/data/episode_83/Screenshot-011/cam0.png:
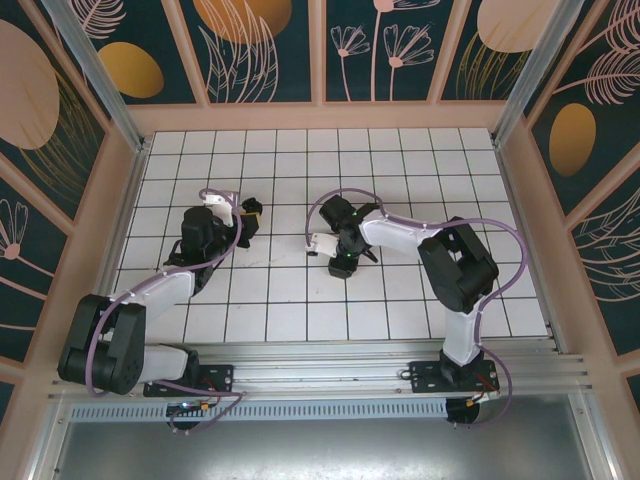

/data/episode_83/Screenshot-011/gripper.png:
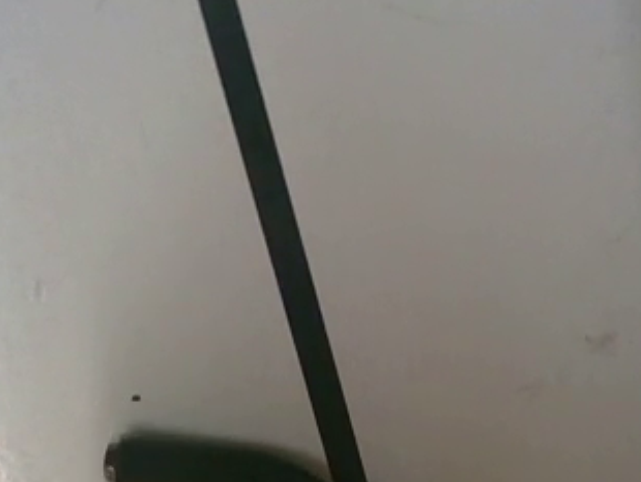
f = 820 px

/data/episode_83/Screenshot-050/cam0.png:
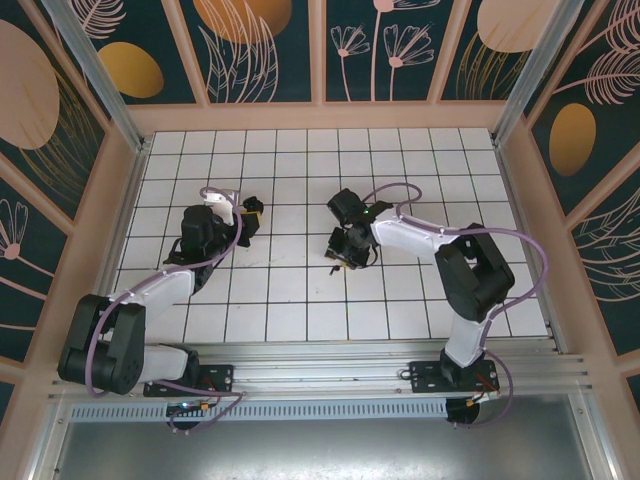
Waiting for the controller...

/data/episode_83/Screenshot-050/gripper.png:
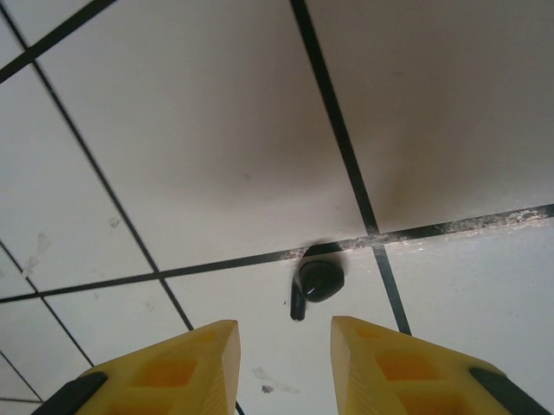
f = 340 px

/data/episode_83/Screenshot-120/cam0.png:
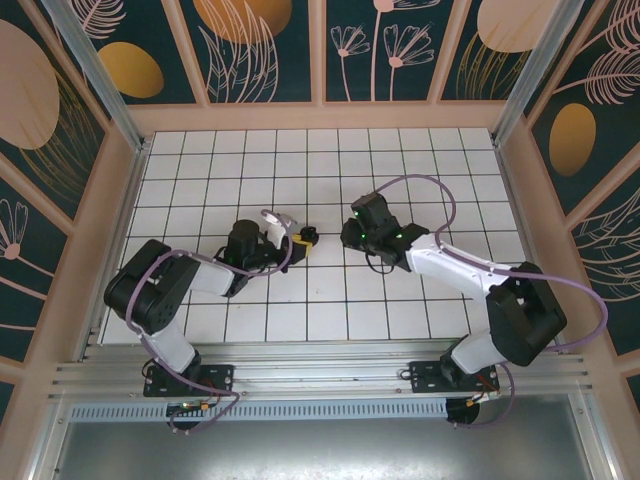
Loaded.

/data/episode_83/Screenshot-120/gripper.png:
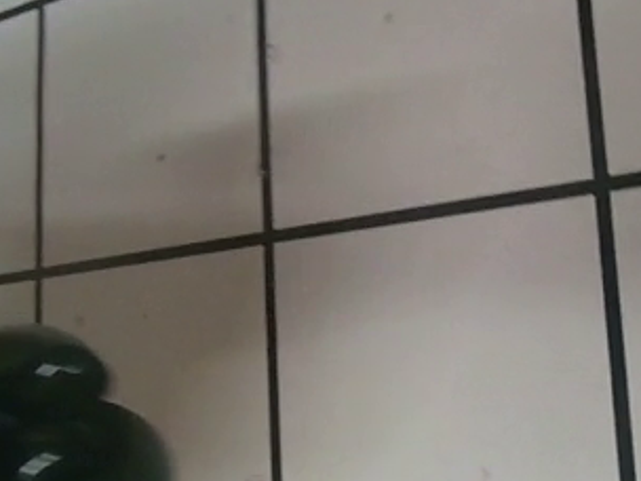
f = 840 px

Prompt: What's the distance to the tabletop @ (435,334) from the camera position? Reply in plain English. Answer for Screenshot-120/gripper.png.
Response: The distance between the lens and the tabletop @ (435,334) is 214 mm.

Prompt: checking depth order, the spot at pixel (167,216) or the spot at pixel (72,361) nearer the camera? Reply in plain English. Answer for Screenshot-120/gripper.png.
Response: Of the spot at pixel (167,216) and the spot at pixel (72,361), the one in front from the camera's view is the spot at pixel (72,361).

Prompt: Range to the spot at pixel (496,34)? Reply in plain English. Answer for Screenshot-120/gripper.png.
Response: Along the camera's viewing axis, the spot at pixel (496,34) is 215 mm out.

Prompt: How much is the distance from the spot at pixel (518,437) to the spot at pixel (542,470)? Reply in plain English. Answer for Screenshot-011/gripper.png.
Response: The distance separating the spot at pixel (518,437) and the spot at pixel (542,470) is roughly 5 mm.

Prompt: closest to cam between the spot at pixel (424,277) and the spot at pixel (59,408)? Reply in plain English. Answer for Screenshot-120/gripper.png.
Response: Checking the spot at pixel (424,277) against the spot at pixel (59,408), the one with less depth is the spot at pixel (59,408).

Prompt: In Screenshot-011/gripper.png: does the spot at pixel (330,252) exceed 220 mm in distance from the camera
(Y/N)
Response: N

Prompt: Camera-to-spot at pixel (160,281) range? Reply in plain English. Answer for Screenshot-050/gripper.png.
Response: The spot at pixel (160,281) is at a depth of 159 mm.

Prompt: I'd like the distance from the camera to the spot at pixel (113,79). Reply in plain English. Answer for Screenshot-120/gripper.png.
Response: The spot at pixel (113,79) is at a depth of 294 mm.

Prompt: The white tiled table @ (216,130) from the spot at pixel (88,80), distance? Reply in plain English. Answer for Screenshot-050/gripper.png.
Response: Going straight from the white tiled table @ (216,130) to the spot at pixel (88,80) covers 52 mm.

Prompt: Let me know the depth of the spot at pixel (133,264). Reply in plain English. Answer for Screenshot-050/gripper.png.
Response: The camera is separated from the spot at pixel (133,264) by 160 mm.

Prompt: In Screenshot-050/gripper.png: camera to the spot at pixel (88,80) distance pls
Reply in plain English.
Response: The camera sees the spot at pixel (88,80) at a depth of 122 mm.

